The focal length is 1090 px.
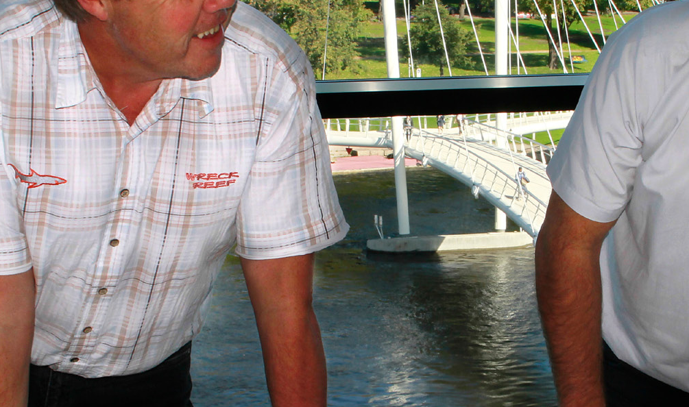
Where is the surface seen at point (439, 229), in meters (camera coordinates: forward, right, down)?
(17.20, 1.50, 0.42)

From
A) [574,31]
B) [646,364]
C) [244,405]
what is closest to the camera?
[646,364]

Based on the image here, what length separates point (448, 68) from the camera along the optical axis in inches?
505

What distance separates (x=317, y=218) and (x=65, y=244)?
24 cm

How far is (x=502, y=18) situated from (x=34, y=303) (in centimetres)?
853

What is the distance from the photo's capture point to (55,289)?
1.14 m

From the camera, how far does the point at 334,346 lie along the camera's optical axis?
47.4 feet

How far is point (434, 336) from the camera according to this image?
1430cm

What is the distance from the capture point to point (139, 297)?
116 cm

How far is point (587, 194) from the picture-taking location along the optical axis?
1.17 meters

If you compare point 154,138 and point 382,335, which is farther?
point 382,335

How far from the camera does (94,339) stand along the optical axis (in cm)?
119

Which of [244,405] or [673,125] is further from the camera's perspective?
[244,405]

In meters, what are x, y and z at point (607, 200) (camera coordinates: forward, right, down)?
(1.17, 0.29, 0.00)

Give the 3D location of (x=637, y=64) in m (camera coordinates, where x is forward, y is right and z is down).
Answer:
(1.17, 0.32, -0.15)

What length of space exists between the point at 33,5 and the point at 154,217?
0.23m

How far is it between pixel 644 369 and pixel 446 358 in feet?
42.7

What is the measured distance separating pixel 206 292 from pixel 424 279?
14.9 metres

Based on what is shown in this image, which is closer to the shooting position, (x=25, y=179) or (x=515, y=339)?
(x=25, y=179)

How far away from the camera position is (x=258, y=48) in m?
1.08

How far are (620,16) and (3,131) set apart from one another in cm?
941

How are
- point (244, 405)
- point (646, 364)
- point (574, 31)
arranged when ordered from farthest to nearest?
point (574, 31), point (244, 405), point (646, 364)

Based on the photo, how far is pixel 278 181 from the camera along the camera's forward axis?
1085mm
